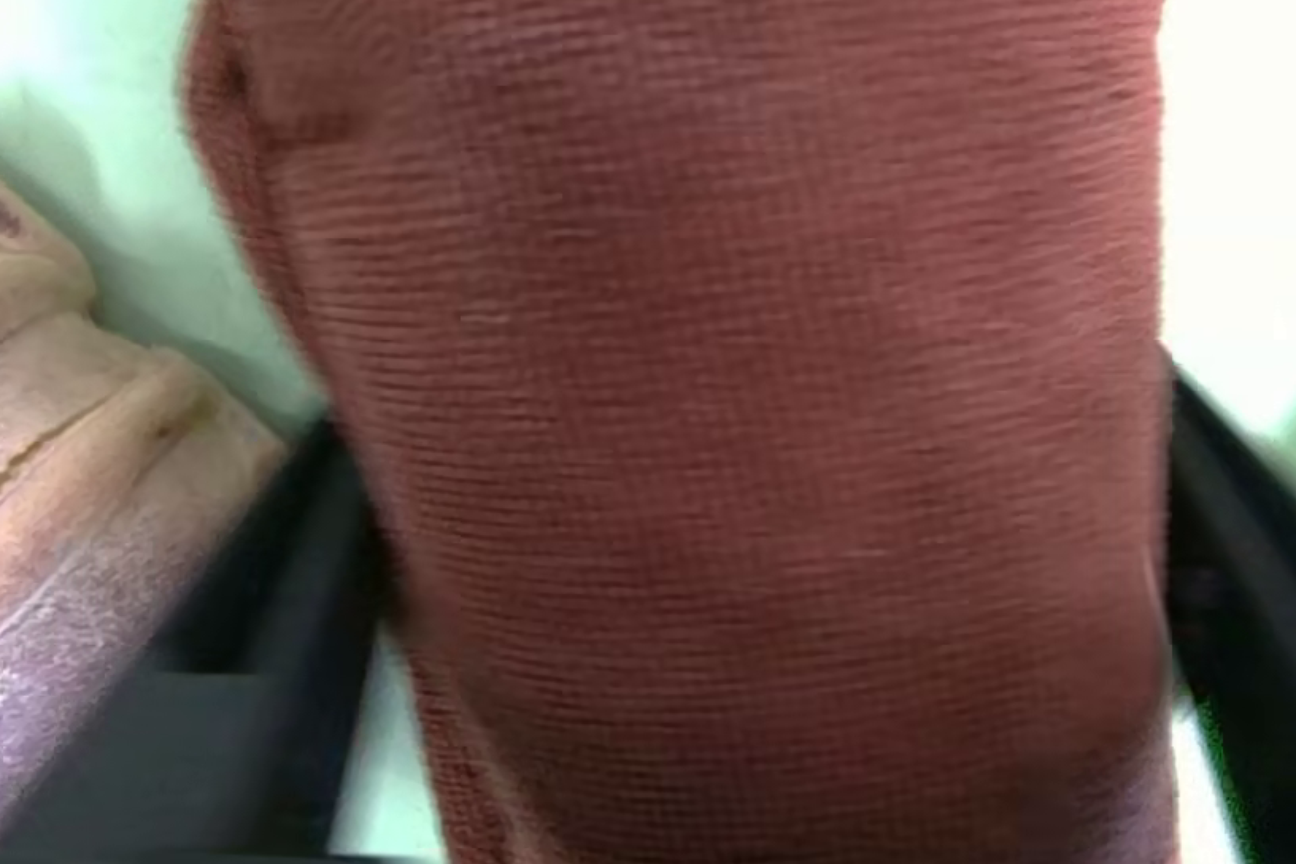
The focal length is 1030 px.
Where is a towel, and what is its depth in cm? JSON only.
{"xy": [758, 389], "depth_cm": 7.4}
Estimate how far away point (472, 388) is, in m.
0.08
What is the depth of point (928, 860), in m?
0.09
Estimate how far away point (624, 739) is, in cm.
8.5
